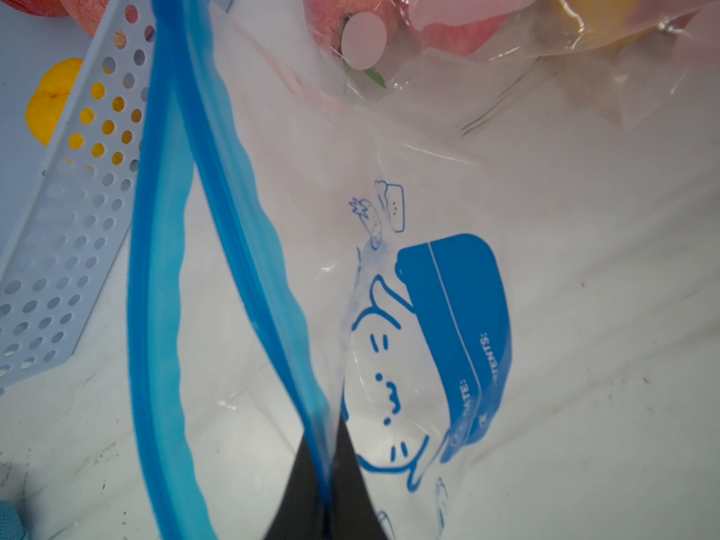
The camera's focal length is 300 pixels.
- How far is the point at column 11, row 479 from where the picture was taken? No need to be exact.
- 22 cm.
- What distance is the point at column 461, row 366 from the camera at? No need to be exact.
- 21 cm.
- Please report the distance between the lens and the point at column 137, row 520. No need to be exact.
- 22 cm.
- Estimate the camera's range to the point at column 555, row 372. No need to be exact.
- 21 cm.
